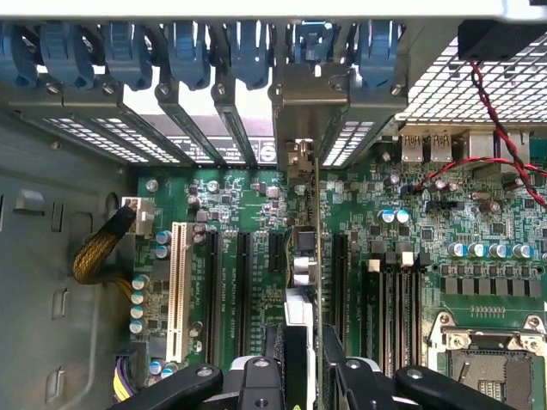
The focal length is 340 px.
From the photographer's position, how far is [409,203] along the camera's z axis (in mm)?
223

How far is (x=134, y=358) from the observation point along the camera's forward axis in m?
0.20

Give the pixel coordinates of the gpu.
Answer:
(300,266)

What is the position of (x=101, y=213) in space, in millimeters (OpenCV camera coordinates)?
(-103, 5, 201)

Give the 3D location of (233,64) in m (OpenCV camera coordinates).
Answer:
(-0.013, -0.045, 0.108)

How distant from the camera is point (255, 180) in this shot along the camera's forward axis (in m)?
0.23

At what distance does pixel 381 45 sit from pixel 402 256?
135mm

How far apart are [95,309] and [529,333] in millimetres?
264

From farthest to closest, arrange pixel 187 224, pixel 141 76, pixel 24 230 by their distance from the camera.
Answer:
pixel 187 224 > pixel 24 230 > pixel 141 76

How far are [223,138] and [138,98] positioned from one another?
0.164 ft

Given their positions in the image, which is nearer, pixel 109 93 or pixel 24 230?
pixel 109 93

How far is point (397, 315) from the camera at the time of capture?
21.2 centimetres

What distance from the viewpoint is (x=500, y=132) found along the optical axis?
11.3cm

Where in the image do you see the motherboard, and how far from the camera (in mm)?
[231,212], 227 mm

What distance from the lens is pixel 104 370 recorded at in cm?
20.3

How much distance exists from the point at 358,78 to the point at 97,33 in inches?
3.47

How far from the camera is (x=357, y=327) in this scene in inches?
8.52

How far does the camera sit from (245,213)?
22.7cm

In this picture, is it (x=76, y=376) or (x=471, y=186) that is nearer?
(x=76, y=376)
